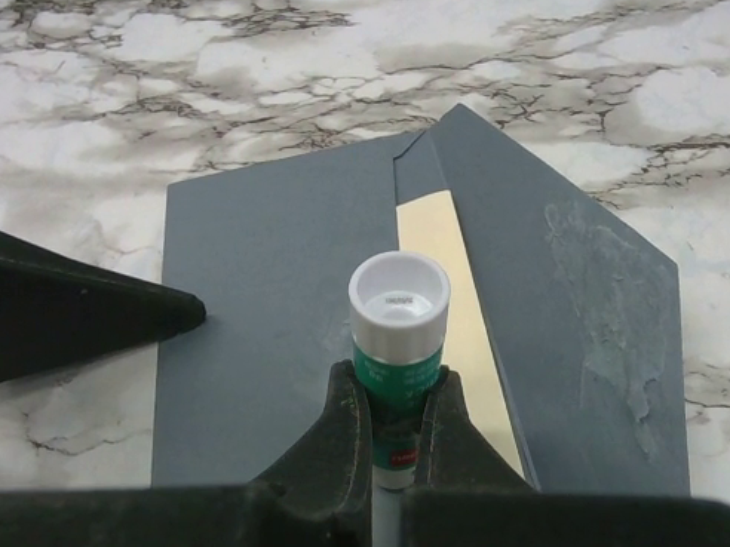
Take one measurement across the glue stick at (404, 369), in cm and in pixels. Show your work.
Actual span ≈ 1.7 cm
Edges: (355, 369), (438, 369)
Span in pixels = 438 − 355 = 83 px
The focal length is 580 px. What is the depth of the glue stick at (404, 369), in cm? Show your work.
Distance = focal length × actual span / span in pixels = 580 × 1.7 / 83 = 11.9 cm
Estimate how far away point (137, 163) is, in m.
0.248
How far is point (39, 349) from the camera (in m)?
0.175
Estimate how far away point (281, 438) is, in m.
0.174
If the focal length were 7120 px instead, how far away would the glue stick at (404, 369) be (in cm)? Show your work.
Distance = focal length × actual span / span in pixels = 7120 × 1.7 / 83 = 145.8 cm
